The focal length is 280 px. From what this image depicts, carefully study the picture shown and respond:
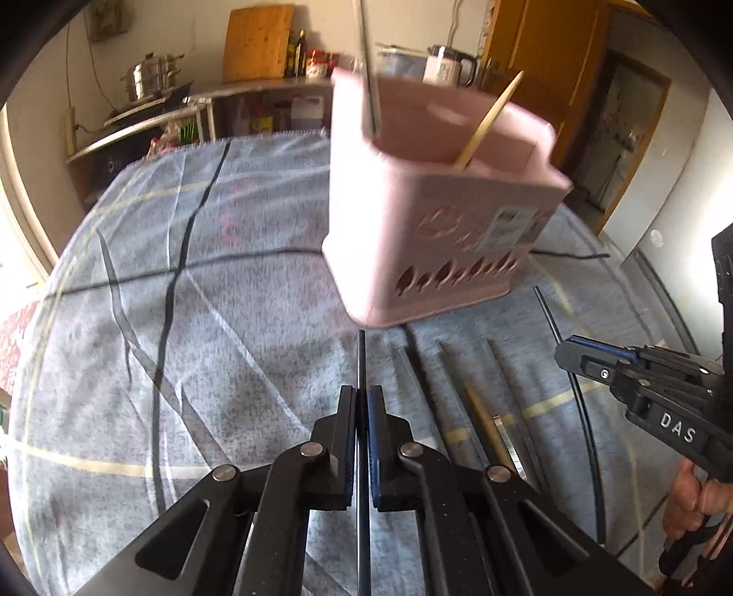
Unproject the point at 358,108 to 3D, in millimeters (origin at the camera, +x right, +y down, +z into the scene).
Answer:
(-2, -96, 100)

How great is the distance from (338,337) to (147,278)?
16.8 cm

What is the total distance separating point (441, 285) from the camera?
0.592 feet

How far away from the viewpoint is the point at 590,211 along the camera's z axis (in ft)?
7.64

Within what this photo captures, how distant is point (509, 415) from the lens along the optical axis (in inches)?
6.14

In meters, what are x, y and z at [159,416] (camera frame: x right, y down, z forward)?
(-0.119, 0.055, 0.126)

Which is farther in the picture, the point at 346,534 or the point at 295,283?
the point at 295,283

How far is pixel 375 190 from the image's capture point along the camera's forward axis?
11.5 cm

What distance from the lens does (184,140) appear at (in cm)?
77.7

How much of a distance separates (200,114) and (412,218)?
1.11 meters

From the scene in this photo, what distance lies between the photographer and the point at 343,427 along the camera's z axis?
0.09m

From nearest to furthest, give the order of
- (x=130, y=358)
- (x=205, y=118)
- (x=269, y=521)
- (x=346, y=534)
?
(x=269, y=521) → (x=346, y=534) → (x=130, y=358) → (x=205, y=118)

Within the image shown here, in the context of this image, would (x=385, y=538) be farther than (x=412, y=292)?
No

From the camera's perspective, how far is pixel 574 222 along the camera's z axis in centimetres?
33.9

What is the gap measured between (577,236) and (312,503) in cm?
44.4

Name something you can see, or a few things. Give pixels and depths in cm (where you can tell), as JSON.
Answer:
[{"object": "steel pot", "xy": [149, 80]}, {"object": "black chopstick", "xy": [361, 361]}, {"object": "metal chopstick", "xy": [369, 68]}, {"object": "blue-grey checked cloth", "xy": [183, 321], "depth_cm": 16.4}, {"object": "pink utensil basket", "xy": [439, 256], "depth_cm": 15.3}]

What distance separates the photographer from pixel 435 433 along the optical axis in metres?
0.15

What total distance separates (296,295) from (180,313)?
0.09m
